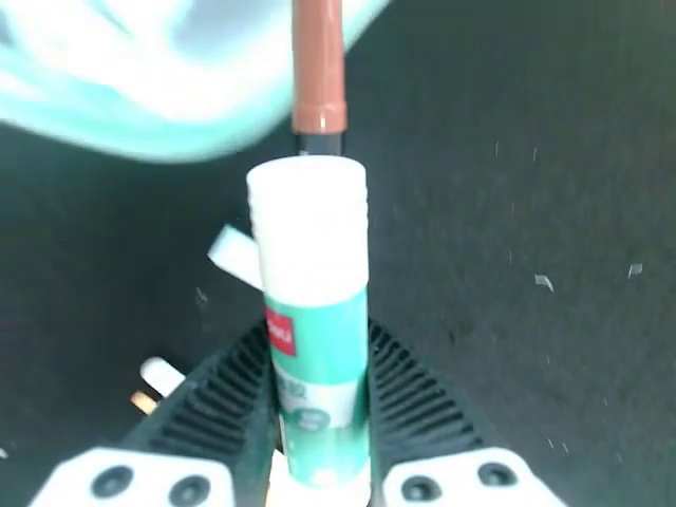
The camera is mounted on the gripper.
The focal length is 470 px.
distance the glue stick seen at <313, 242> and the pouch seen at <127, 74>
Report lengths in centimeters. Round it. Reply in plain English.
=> From the glue stick seen at <313, 242> to the pouch seen at <127, 74> it is 18 cm.
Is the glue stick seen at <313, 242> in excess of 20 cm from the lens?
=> no
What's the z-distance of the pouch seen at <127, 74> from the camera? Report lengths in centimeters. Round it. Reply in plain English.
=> In this image, the depth of the pouch seen at <127, 74> is roughly 22 cm.
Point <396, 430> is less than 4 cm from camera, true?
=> no
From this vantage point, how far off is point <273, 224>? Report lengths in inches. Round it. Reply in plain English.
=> The camera is separated from point <273, 224> by 4 in.
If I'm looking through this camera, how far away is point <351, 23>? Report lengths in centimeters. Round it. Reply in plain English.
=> Point <351, 23> is at a depth of 23 cm.
